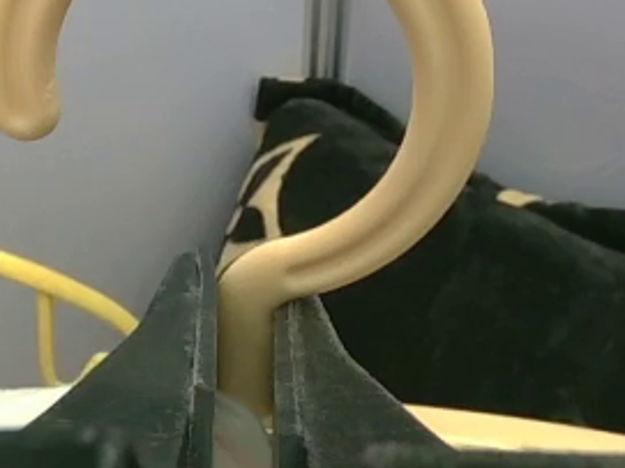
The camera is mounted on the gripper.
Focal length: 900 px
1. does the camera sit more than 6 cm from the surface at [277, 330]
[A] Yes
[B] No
[A] Yes
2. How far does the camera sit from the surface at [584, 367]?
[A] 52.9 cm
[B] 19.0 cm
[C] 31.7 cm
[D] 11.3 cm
[A] 52.9 cm
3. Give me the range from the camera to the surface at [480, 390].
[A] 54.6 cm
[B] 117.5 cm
[A] 54.6 cm
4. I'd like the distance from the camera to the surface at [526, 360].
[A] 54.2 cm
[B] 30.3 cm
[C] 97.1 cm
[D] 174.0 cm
[A] 54.2 cm
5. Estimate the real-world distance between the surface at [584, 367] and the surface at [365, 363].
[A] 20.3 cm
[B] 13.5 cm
[B] 13.5 cm
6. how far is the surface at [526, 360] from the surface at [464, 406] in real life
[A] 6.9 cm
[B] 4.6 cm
[B] 4.6 cm
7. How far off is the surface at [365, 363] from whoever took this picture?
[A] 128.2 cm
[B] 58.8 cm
[B] 58.8 cm
